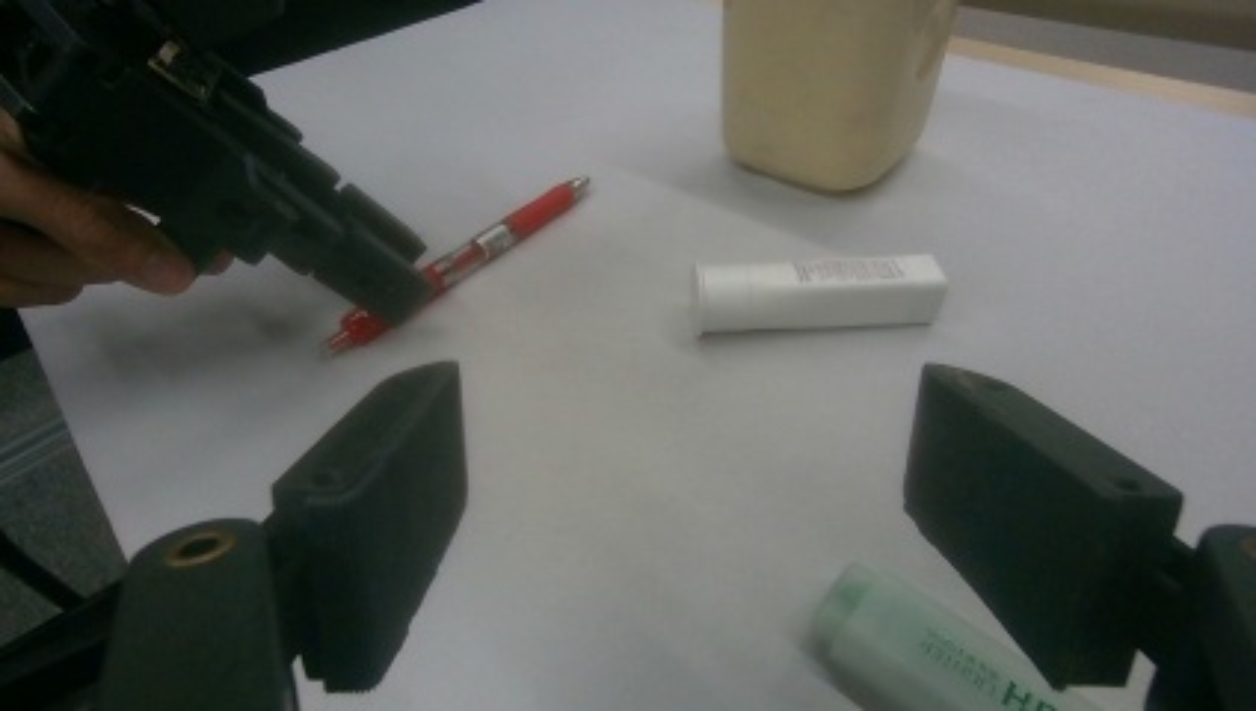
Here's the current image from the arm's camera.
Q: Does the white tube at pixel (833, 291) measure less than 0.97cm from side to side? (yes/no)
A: No.
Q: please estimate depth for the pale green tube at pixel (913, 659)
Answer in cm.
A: Around 14cm.
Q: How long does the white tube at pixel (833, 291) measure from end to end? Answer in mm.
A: Around 91mm.
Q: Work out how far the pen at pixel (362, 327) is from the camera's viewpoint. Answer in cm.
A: Around 25cm.
